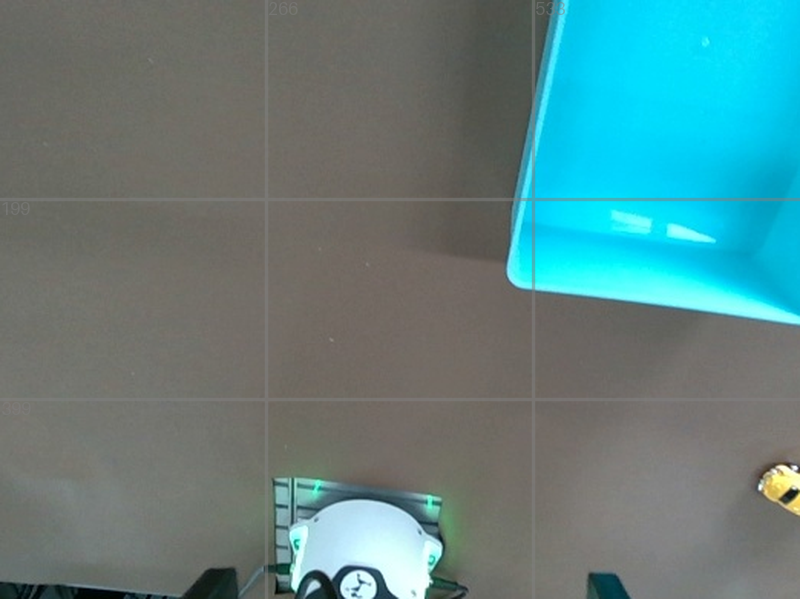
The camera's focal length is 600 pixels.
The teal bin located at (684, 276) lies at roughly 18.3 inches from the camera.
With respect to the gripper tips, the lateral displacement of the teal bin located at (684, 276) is 7.6 inches to the right.
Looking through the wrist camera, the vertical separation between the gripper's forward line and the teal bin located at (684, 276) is 3.8 inches up.
